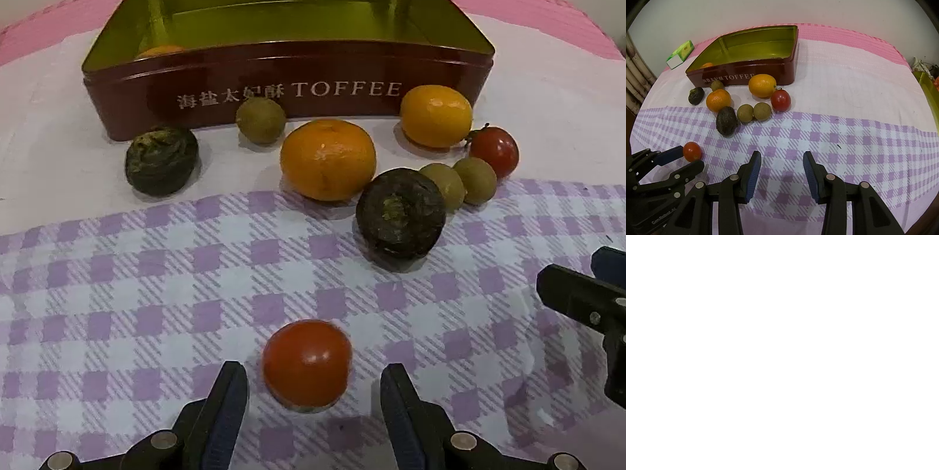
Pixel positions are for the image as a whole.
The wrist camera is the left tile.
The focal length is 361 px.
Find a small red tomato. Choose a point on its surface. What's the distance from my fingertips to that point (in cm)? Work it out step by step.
Where the fingertips would meet: at (309, 370), depth ≈ 13.1 cm
Small red tomato: at (308, 364), depth ≈ 11.0 cm
Ahead = object depth - fingertip depth = 11.0 - 13.1 = -2.1 cm
Right of the fingertips ≈ 0.0 cm
Down from the fingertips ≈ -0.7 cm
Straight-line distance = sqrt(ahead^2 + right^2 + down^2) = sqrt((-2.1)^2 + 0.0^2 + (-0.7)^2) = 2.2 cm
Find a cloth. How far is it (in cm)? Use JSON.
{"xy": [82, 288], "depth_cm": 14.2}
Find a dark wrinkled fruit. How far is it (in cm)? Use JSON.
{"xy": [400, 219], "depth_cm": 14.1}
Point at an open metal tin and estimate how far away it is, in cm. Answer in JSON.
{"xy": [287, 85], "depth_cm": 16.8}
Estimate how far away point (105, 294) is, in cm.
14.2
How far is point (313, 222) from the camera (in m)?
0.162
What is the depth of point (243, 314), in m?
0.143
